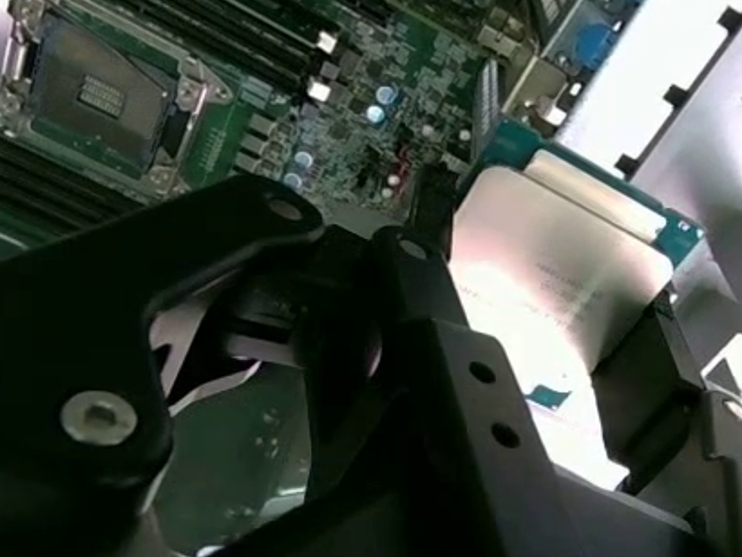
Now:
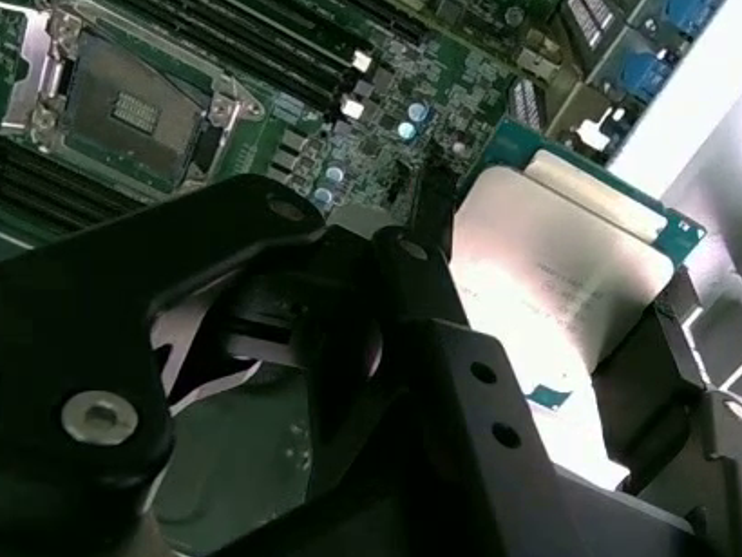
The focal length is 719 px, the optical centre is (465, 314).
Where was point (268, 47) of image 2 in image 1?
[234, 30]
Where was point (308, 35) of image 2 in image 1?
[273, 16]
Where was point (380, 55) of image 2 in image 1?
[348, 37]
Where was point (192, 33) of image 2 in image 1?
[157, 15]
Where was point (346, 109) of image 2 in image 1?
[313, 91]
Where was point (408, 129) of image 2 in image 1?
[376, 112]
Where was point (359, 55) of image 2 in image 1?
[324, 36]
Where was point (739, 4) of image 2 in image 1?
out of view
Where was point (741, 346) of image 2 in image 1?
[718, 334]
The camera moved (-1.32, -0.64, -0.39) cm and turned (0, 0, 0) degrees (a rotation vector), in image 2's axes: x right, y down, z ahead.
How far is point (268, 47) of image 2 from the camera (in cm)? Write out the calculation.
Match in image 1: (234, 30)
Lens distortion: small
Corrected for the turn = (234, 30) rotated by (0, 0, 0) degrees = (234, 30)
Parallax in x = 234 - 268 = -34 px
Pixels from centre = 234 - 465 = -231 px
Depth = (focal length · move right - pixels from centre · move ahead) / parallax = (719 · (-1.32) - (-231) · (-0.39)) / (-34) = (-949.08 - 90.09) / (-34) = -1039.17 / (-34) = 30.6 cm
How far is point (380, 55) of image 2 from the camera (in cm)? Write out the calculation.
Match in image 1: (348, 37)
Lens distortion: small
Corrected for the turn = (348, 37) rotated by (0, 0, 0) degrees = (348, 37)
Parallax in x = 348 - 380 = -32 px
Pixels from centre = 348 - 465 = -117 px
Depth = (focal length · move right - pixels from centre · move ahead) / parallax = (719 · (-1.32) - (-117) · (-0.39)) / (-32) = (-949.08 - 45.63) / (-32) = -994.71 / (-32) = 31.1 cm
